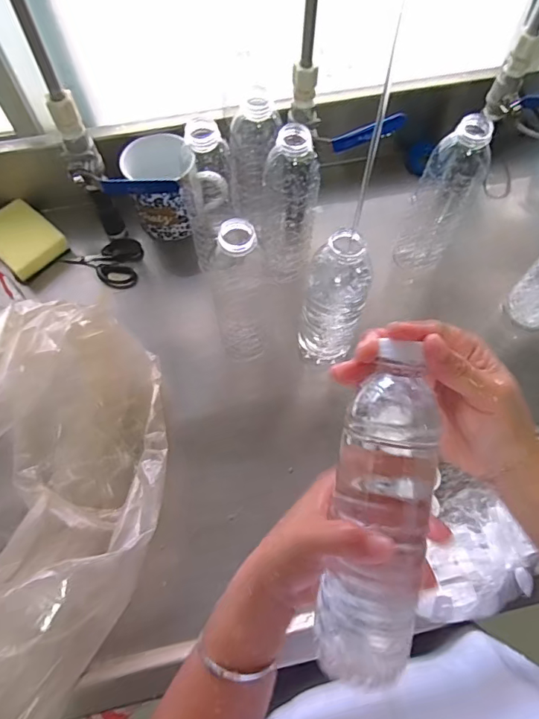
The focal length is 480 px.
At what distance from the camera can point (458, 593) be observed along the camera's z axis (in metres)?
0.437

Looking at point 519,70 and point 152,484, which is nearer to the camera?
point 152,484

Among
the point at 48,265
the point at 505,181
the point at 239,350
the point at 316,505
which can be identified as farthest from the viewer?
the point at 505,181

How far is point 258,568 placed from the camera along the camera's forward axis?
30.7 centimetres

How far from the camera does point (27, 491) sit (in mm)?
467

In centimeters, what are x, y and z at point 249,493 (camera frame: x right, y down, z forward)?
(-2.3, 15.2, 54.2)

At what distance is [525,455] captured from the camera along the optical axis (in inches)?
12.06

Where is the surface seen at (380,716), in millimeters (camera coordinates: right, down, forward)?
(75, 241, 324)

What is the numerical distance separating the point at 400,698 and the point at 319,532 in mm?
169

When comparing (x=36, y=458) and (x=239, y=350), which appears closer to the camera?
(x=36, y=458)

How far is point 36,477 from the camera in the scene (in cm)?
48.8

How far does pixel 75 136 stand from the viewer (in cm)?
49.8

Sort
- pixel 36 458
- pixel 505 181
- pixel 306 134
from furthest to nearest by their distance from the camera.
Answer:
pixel 505 181
pixel 36 458
pixel 306 134

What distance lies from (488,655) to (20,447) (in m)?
0.468

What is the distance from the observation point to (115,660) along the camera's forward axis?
46.6cm

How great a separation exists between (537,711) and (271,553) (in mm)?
176

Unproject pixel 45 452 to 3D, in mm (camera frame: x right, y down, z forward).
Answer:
(-241, 100, 514)

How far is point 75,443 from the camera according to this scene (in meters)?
0.521

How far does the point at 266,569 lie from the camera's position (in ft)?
0.991

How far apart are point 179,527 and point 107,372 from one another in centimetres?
19.4

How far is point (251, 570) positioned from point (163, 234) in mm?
466

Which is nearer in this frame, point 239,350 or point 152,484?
point 152,484

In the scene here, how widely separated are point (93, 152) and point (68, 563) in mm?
415
